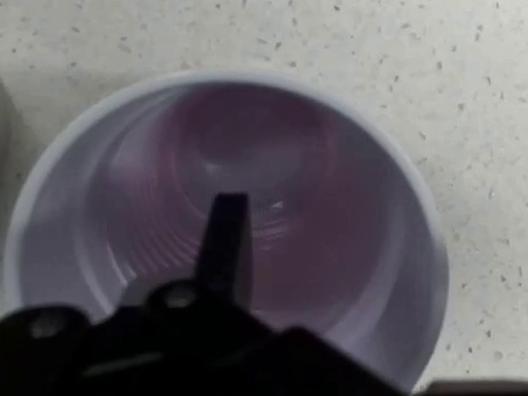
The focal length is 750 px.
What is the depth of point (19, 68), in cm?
27.2
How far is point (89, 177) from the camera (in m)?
0.184
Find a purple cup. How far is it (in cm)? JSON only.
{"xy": [202, 134], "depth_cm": 27.2}
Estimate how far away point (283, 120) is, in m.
0.272
